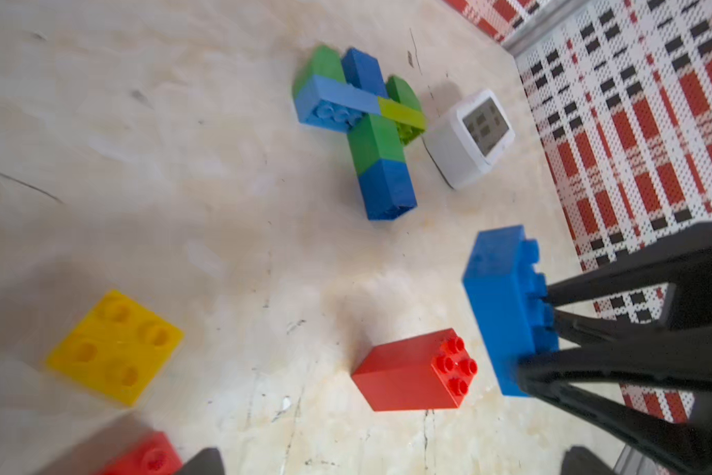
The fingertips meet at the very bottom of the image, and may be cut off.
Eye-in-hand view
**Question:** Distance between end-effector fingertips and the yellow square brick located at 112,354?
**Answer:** 0.113 metres.

